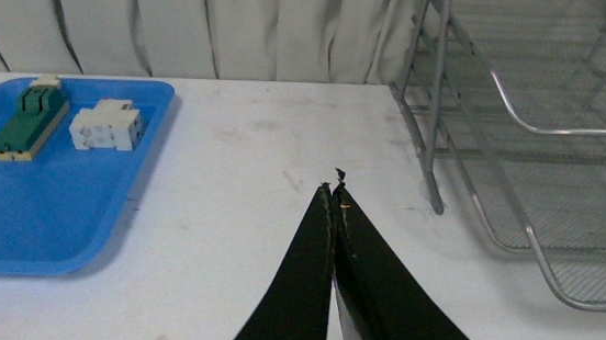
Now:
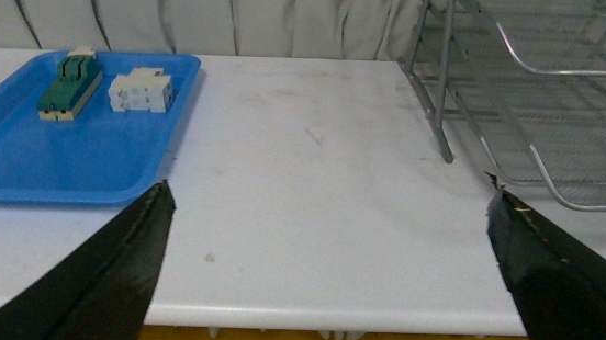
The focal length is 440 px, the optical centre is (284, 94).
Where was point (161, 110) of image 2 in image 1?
[128, 148]
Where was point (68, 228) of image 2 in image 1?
[7, 303]
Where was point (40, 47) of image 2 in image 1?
[8, 70]
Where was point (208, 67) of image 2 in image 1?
[184, 93]
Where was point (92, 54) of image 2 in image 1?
[57, 83]
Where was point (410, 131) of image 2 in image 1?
[397, 172]
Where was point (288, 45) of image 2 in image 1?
[271, 69]
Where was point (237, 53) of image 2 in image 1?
[217, 76]
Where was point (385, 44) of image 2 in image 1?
[376, 67]
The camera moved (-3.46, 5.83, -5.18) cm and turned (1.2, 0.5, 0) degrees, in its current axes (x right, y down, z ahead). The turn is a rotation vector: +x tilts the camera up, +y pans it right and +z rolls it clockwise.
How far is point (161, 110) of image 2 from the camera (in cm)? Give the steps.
Match in image 1: (128, 148)
Lens distortion: small
Without the rotation = (128, 148) rotated by (-1.2, -0.5, 0) degrees = (123, 158)
Parallax in y = 158 - 110 = 48 px
Pixels from centre = 158 - 94 = 64 px
Depth = (focal length · move down - pixels from centre · move ahead) / parallax = (440 · 5.83 - 64 · (-5.18)) / 48 = (2565.2 - (-331.52)) / 48 = 2896.72 / 48 = 60.3 cm
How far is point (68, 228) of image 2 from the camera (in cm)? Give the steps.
Match in image 1: (7, 303)
Lens distortion: small
Without the rotation = (7, 303) rotated by (-1.2, -0.5, 0) degrees = (-1, 316)
Parallax in y = 316 - 228 = 88 px
Pixels from centre = 316 - 94 = 222 px
Depth = (focal length · move down - pixels from centre · move ahead) / parallax = (440 · 5.83 - 222 · (-5.18)) / 88 = (2565.2 - (-1149.96)) / 88 = 3715.16 / 88 = 42.2 cm
